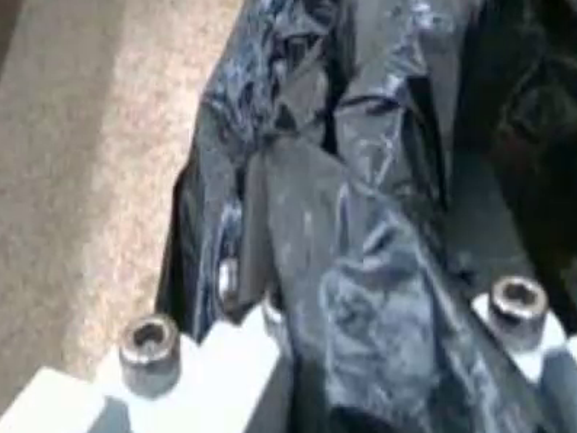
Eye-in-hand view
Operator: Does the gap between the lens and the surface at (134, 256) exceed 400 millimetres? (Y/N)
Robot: Y
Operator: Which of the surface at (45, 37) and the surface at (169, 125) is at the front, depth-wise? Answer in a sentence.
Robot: The nearer one is the surface at (169, 125).
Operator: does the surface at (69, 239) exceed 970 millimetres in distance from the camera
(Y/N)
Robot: N
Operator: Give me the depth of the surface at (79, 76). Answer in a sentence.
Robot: Its depth is about 807 millimetres.
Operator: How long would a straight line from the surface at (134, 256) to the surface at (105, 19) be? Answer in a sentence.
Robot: They're about 313 millimetres apart.
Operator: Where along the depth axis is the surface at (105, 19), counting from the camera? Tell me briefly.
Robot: Depth: 859 millimetres.
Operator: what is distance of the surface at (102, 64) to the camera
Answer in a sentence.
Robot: I'd say 808 millimetres.
